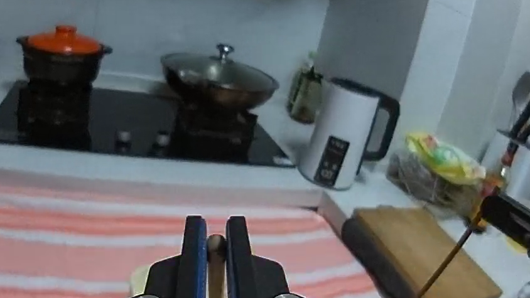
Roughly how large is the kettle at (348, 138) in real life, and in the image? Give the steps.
Actual size ≈ 25.0 cm
Endpoints: (332, 188), (367, 86)
Size in pixels = √((367 − 332)² + (188 − 86)²) = 108 px
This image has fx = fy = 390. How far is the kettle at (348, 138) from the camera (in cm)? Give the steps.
Distance = focal length × actual size / size in pixels = 390 × 25.0 / 108 = 90.3 cm
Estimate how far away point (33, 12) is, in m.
1.10
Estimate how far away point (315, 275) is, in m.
0.67
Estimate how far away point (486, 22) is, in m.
0.85
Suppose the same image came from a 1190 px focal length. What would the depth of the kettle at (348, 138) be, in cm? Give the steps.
Distance = focal length × actual size / size in pixels = 1190 × 25.0 / 108 = 275.5 cm
